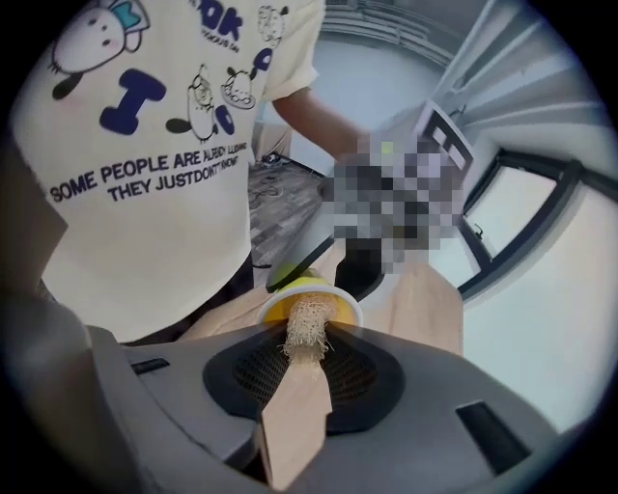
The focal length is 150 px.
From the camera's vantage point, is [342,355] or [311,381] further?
[311,381]

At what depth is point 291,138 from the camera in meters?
2.259

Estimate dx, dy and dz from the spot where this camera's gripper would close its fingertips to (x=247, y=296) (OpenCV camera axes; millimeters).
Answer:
(-111, 44, 151)

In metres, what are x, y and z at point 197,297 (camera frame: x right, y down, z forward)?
(-0.171, 0.079, 0.183)

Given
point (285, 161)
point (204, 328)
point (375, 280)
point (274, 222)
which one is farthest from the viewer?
point (285, 161)

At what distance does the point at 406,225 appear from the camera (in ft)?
0.309

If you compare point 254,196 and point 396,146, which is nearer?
point 396,146

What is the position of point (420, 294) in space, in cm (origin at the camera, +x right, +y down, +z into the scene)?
(37.4, 16.4, 40.8)

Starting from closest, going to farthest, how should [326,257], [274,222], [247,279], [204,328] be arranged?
[204,328]
[247,279]
[326,257]
[274,222]

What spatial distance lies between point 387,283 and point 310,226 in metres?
0.390

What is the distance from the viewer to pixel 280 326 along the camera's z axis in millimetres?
96

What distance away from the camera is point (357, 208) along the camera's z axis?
0.105 metres

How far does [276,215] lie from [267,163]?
130.1cm

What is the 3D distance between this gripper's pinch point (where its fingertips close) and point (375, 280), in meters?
0.075

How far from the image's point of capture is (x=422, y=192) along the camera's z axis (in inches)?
2.95

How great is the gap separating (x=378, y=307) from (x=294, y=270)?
0.318m

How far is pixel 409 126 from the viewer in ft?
0.202

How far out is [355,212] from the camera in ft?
0.349

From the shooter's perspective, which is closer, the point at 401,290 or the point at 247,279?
the point at 247,279

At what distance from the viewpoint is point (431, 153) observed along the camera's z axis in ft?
0.214

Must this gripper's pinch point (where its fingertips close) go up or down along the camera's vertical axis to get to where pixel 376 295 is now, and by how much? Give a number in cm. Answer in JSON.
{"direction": "down", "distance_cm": 7.8}

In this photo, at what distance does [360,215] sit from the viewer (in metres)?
0.107

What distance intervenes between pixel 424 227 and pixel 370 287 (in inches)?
2.85

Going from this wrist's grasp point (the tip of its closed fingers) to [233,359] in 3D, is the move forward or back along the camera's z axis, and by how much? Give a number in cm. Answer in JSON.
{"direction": "back", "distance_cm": 5.9}

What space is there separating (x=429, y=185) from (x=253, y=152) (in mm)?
2660

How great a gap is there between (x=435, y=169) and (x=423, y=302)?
493mm

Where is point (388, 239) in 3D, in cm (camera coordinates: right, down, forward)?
(6.7, -0.5, 11.3)
